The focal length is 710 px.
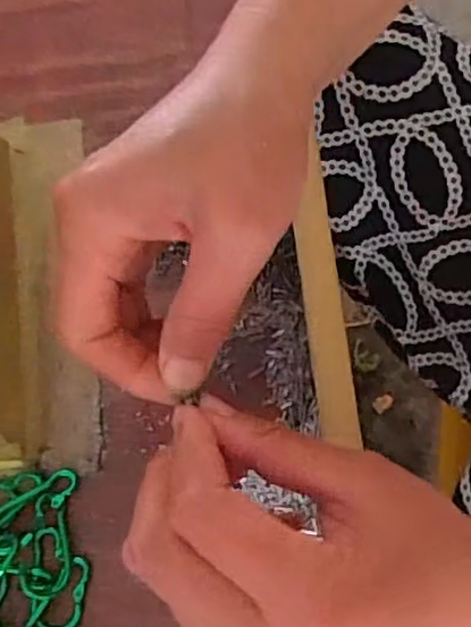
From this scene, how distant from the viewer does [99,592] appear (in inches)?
12.20

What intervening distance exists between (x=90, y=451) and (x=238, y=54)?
18.7cm

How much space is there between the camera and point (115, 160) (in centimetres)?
22.8

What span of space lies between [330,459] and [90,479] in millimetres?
145

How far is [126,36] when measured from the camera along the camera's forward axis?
397 millimetres

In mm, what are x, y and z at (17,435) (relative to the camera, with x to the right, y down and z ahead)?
(-93, 54, 316)

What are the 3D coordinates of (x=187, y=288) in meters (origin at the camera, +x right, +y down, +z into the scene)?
(-0.014, -0.007, 0.222)

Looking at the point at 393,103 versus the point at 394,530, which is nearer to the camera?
the point at 394,530

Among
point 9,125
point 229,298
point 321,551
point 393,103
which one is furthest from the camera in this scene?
point 393,103

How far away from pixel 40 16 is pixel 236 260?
25.9cm

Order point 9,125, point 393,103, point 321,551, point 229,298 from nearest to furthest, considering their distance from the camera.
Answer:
1. point 321,551
2. point 229,298
3. point 9,125
4. point 393,103

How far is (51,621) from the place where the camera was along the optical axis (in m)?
0.309

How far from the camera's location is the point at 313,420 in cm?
32.0

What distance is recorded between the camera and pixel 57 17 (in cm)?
40.4

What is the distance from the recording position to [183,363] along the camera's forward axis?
233 mm

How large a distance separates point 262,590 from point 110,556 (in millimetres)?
147

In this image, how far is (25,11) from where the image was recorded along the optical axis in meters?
0.408

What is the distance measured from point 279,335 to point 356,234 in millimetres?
161

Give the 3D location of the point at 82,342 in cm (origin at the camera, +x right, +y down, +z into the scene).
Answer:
(-4.8, 1.0, 23.1)

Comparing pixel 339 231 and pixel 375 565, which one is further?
pixel 339 231

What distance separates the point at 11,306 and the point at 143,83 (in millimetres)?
143

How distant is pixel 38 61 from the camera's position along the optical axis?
15.63 inches

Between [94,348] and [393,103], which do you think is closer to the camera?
[94,348]
